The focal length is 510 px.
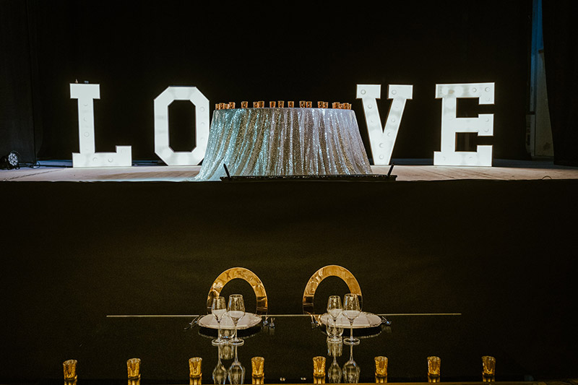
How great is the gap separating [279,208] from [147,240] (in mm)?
742

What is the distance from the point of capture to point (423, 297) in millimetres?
2785

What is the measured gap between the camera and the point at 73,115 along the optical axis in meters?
6.48

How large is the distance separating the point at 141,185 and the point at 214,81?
3.87 metres

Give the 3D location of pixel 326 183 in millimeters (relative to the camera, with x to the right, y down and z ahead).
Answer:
(206, -47, 2783)

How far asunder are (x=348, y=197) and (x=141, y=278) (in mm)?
1199

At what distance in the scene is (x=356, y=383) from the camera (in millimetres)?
1499

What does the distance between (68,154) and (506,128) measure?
5.58 m

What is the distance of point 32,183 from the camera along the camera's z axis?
111 inches

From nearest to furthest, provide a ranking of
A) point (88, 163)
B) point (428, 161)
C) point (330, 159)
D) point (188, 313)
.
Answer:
point (188, 313), point (330, 159), point (88, 163), point (428, 161)

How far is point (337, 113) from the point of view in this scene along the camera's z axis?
4.11 metres

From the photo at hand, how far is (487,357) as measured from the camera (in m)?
1.60

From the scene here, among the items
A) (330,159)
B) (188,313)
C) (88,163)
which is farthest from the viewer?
(88,163)

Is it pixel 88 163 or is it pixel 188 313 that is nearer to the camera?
pixel 188 313

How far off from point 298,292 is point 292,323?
2.52 feet

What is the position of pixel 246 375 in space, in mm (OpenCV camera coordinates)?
(-129, 562, 1569)

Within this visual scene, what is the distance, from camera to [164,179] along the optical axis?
386 centimetres

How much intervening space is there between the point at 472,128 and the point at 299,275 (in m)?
3.14

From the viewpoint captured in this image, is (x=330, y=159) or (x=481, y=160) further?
(x=481, y=160)

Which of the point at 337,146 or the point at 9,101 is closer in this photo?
the point at 337,146

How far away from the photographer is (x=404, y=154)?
667 centimetres

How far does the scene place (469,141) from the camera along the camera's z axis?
636 cm

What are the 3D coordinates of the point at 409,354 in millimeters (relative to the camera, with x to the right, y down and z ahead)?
(400, 539, 1707)
